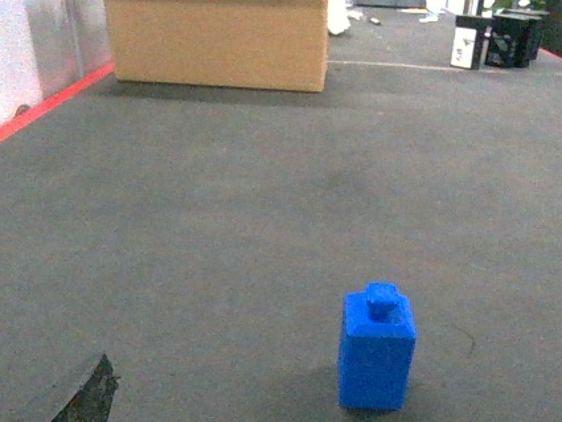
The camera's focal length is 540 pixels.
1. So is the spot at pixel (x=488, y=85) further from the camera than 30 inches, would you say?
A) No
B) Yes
B
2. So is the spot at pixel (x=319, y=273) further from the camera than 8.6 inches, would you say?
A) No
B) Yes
B
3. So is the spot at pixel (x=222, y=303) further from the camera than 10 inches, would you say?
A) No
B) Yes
B
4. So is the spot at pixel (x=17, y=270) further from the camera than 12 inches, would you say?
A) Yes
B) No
A
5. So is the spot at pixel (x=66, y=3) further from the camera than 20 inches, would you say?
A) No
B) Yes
B
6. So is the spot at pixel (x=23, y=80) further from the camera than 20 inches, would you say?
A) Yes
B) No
A
